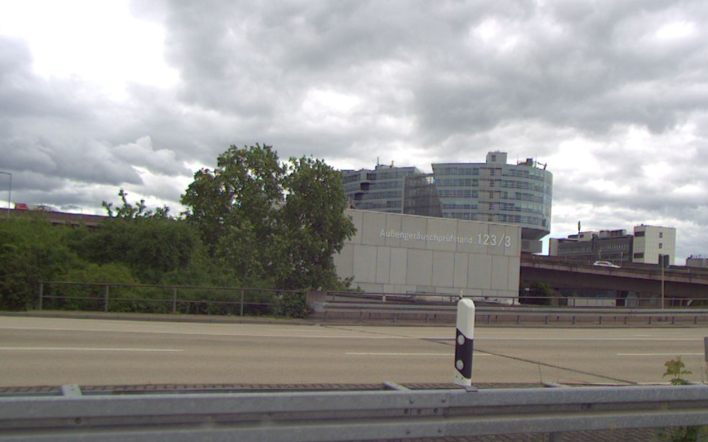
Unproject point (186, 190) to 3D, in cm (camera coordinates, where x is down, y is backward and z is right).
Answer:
(-244, -5659, -1440)

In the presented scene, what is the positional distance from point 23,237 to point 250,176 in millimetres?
34356

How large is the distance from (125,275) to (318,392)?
20.4m

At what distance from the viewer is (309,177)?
5502 centimetres

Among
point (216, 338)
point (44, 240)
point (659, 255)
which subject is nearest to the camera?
point (216, 338)

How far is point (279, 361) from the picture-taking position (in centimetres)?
966

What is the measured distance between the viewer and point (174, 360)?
937 cm

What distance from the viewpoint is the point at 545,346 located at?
45.6 feet

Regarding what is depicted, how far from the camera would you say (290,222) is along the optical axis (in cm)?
5707

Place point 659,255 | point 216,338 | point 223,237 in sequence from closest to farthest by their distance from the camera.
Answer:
point 216,338
point 659,255
point 223,237

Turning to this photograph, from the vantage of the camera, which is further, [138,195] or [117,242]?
[138,195]

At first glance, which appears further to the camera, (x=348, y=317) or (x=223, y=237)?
(x=223, y=237)

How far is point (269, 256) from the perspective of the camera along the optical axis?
2093 inches

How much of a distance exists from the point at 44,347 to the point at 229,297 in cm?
1436

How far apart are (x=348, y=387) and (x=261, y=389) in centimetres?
94

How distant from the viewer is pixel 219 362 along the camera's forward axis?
9.30 m

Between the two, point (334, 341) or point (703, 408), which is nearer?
point (703, 408)

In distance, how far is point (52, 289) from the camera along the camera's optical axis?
24188mm

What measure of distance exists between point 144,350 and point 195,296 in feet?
48.8

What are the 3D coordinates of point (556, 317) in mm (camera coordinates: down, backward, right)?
(4008, -27504, 8803)

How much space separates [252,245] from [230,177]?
8264 mm

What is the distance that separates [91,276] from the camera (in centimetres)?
2404

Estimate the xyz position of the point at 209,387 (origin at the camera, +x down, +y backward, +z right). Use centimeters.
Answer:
(166, -663, -151)
